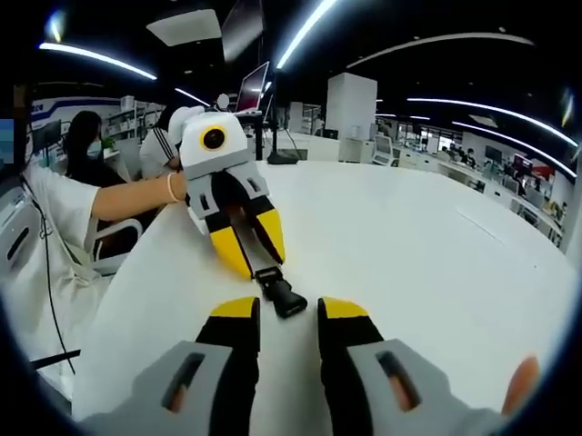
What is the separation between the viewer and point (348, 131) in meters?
4.281

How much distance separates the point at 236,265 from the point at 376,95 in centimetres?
556.7

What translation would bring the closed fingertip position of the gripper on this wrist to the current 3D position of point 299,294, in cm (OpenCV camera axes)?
(-0.4, 0.6, 1.5)

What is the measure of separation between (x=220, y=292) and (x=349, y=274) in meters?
0.114

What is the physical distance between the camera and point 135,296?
0.370 feet

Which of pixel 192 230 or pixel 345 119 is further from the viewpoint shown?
pixel 345 119

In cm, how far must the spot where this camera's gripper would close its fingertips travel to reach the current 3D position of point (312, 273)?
3.9

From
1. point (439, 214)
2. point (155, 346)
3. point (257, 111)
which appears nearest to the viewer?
point (155, 346)

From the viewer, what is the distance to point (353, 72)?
3.758 m

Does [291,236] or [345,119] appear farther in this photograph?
[345,119]

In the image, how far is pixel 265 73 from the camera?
2.145 ft

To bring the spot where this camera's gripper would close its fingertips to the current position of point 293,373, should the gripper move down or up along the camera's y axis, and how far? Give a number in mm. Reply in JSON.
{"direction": "down", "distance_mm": 36}

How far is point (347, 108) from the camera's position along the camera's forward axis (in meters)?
4.072

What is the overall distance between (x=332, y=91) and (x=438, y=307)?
5651 millimetres

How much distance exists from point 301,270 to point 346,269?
4.3cm

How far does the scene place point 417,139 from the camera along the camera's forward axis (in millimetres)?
4327

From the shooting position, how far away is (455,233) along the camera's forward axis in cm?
24.3

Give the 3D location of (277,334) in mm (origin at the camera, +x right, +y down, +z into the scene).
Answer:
(-8, 78, 109)

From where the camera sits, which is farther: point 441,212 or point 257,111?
point 257,111

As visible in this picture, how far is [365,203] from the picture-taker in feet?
1.079

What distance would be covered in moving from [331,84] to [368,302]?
5783 millimetres

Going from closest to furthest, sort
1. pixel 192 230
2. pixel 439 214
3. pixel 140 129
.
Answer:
1. pixel 192 230
2. pixel 439 214
3. pixel 140 129

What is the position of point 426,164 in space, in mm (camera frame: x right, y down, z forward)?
(1936, -745, 2162)

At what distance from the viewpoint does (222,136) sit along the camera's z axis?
0.530 ft

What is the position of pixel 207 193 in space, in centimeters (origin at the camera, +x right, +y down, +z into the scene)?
(-8.1, -2.4, 17.5)

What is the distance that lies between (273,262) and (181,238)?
4.54 inches

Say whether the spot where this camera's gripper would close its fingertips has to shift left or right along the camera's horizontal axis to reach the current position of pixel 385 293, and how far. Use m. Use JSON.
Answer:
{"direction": "right", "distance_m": 0.071}
